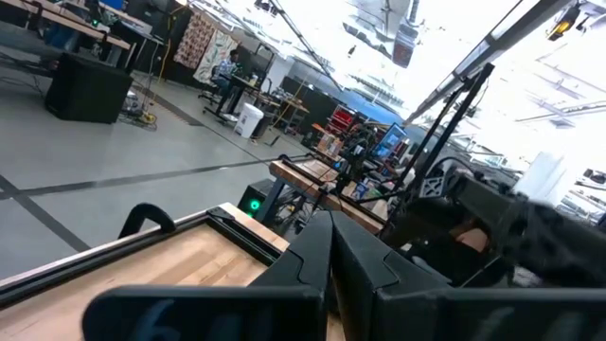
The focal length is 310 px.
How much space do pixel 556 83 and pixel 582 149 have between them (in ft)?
3.757

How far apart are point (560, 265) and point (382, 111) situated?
5254 mm

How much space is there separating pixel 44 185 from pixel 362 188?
2.079 metres

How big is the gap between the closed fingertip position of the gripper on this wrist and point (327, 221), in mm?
16

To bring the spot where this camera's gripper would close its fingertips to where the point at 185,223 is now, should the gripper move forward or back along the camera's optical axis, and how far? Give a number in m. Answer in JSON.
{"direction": "forward", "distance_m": 0.602}

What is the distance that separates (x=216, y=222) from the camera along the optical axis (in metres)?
0.788

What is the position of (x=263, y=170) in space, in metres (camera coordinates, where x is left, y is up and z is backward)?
(0.645, 0.035, -4.829)

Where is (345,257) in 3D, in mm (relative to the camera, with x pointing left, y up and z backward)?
(-11, -22, -82)

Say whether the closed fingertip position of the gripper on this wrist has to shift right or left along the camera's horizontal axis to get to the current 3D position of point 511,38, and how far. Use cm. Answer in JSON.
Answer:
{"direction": "right", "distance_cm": 148.9}

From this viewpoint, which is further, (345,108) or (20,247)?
(345,108)

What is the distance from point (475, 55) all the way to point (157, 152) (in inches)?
131.55

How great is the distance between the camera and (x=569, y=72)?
350.0cm

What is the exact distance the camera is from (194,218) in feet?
2.458

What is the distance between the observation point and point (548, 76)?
12.327 ft

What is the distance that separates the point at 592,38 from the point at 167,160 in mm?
4395

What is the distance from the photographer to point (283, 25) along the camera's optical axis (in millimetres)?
5504

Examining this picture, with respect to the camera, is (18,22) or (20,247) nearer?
(20,247)

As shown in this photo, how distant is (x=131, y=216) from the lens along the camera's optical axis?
644 millimetres

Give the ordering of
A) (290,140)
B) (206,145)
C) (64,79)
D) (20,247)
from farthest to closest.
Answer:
1. (290,140)
2. (206,145)
3. (64,79)
4. (20,247)

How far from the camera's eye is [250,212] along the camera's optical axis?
7.552 ft

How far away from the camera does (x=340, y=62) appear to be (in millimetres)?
5301

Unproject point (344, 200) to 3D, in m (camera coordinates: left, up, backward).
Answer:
(-0.239, -0.165, -1.868)

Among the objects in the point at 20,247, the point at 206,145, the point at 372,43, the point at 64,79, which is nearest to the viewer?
the point at 20,247

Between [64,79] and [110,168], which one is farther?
[64,79]

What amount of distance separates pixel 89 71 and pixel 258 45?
10.793 feet

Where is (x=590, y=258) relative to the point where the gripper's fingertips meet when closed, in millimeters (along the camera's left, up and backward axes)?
(-200, -43, -114)

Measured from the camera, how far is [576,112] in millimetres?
3923
